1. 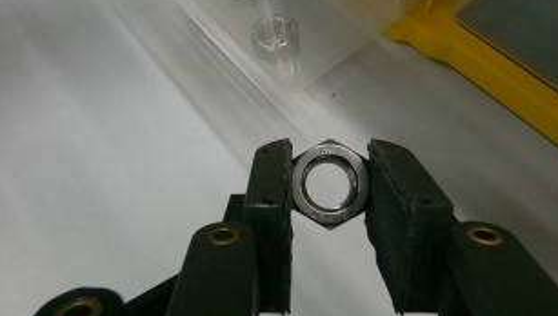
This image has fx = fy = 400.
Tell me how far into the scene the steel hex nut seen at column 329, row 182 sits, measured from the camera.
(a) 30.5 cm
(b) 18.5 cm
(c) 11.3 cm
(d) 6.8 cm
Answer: b
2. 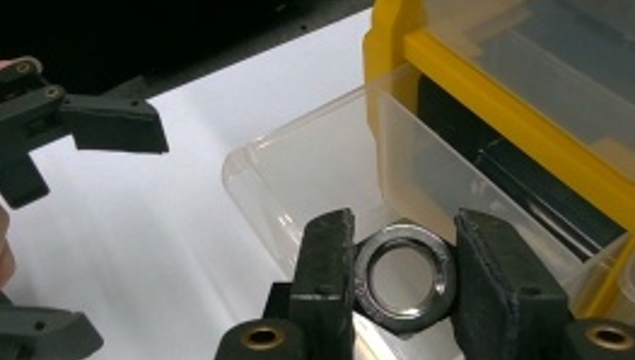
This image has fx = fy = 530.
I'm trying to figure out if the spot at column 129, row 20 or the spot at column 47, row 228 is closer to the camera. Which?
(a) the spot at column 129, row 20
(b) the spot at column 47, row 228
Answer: b
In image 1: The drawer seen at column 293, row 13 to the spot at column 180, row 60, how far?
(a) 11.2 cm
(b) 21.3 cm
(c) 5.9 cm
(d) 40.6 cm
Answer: a
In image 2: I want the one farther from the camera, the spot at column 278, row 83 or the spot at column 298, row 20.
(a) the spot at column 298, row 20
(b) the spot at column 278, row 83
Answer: a
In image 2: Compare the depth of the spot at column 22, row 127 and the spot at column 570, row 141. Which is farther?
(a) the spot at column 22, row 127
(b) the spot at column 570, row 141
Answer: a
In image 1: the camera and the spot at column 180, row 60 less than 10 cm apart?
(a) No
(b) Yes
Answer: a
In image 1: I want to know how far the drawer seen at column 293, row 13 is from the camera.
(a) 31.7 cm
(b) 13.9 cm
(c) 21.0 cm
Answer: b
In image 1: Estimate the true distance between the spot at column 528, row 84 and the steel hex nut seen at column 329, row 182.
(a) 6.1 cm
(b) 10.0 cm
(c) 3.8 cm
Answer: b
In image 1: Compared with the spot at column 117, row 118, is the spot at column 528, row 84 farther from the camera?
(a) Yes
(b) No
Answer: b
